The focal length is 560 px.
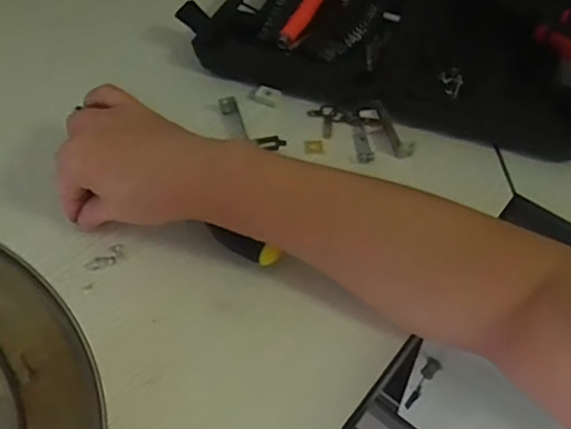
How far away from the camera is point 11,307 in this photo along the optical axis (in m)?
0.197

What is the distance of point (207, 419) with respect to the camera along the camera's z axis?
331 millimetres

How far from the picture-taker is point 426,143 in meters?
0.439

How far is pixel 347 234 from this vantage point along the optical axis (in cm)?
32.0

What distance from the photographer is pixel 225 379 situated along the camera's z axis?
34.5cm

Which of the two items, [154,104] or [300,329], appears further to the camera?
[154,104]

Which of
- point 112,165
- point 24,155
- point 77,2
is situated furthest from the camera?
point 77,2

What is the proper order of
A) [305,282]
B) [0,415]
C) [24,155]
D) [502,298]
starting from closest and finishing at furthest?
[0,415]
[502,298]
[305,282]
[24,155]

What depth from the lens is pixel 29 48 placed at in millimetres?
551

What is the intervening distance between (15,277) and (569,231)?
35.7 centimetres

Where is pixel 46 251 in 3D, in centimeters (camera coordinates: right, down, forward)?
(-15.8, 2.4, 39.5)

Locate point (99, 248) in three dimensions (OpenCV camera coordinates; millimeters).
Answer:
(-124, 22, 394)

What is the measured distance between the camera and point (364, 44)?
0.496 m

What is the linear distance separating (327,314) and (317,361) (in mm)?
29

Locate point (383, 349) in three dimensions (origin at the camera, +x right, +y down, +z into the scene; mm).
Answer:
(60, 82, 341)

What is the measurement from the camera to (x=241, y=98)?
19.04 inches

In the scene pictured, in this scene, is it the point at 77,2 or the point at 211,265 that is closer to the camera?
the point at 211,265

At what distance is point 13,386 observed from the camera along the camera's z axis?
0.622 feet

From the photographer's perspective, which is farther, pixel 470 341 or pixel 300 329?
pixel 300 329

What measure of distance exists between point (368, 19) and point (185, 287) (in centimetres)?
31.1

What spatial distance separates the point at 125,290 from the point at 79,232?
5.7 centimetres

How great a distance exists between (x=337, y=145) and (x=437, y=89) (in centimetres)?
10.7
